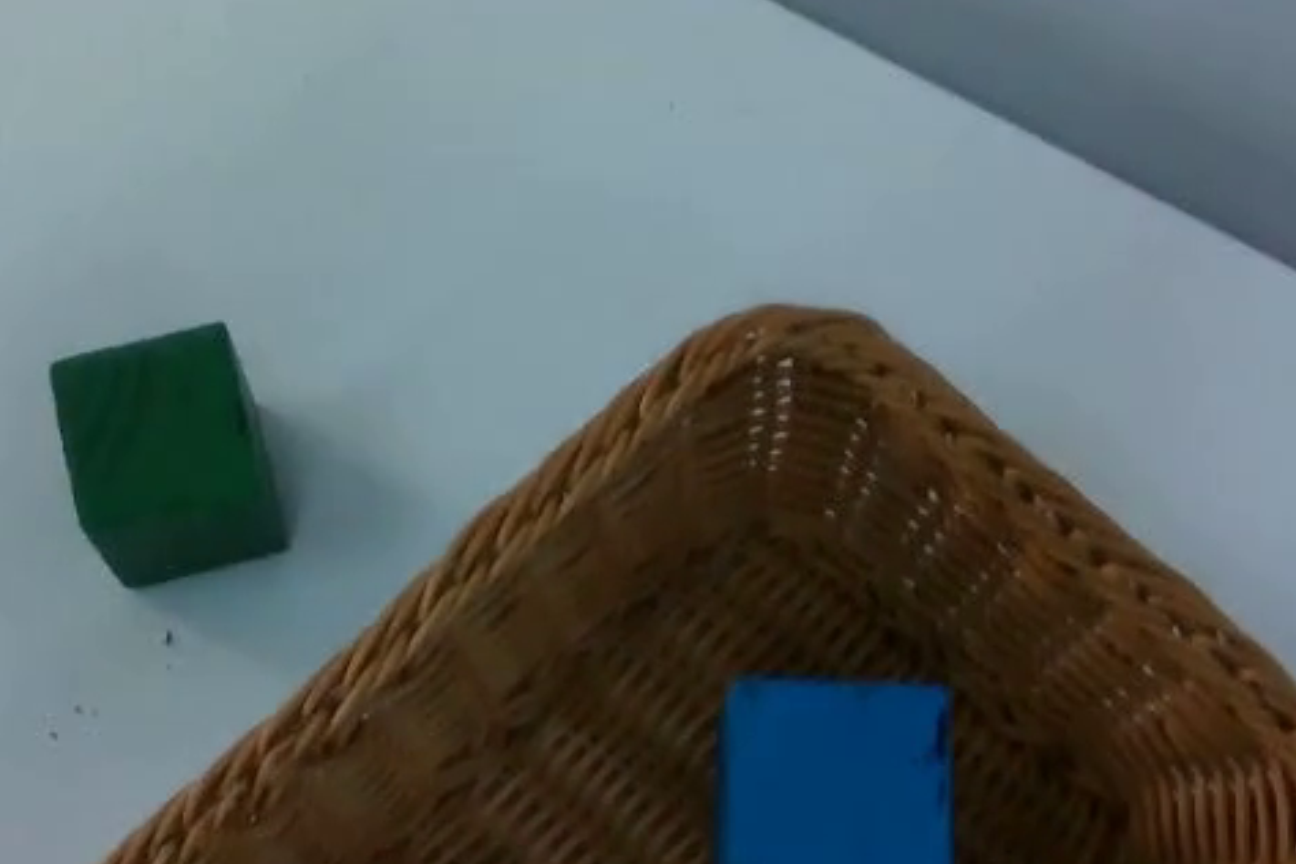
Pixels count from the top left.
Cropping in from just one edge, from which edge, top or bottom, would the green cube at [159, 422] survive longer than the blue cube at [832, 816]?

Bottom.

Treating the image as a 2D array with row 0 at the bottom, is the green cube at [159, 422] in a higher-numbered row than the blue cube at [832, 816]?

Yes.

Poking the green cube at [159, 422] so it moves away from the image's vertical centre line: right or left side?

Right.

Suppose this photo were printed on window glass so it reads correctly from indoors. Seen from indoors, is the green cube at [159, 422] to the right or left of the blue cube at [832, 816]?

Left.

